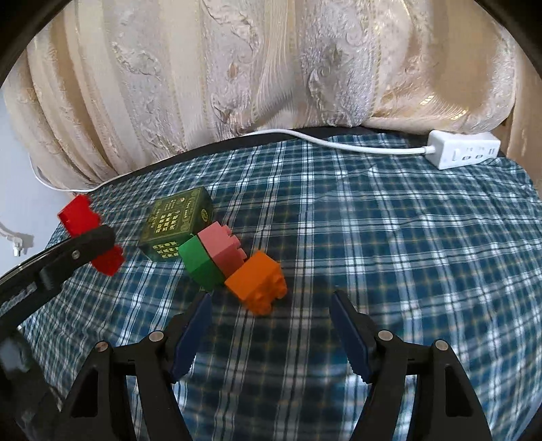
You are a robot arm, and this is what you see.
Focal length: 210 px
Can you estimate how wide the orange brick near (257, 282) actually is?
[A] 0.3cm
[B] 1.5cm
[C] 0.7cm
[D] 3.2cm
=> [D]
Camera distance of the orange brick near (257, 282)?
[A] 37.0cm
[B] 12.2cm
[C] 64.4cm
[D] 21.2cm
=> [B]
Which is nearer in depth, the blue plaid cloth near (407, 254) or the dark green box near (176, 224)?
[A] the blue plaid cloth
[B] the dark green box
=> [A]
